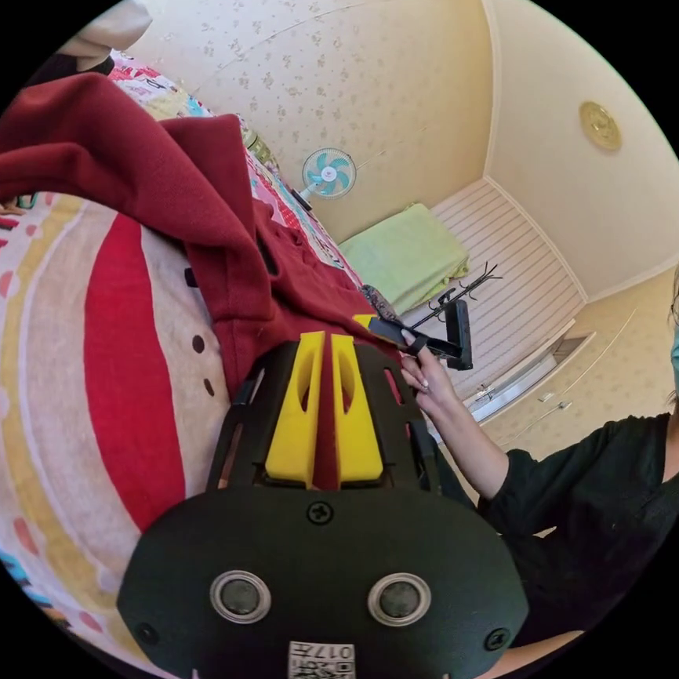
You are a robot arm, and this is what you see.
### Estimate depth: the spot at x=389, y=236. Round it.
Approx. 2.6m.

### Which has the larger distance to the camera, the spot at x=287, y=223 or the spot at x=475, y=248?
The spot at x=475, y=248.

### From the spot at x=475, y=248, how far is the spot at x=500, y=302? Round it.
Approx. 0.8m.

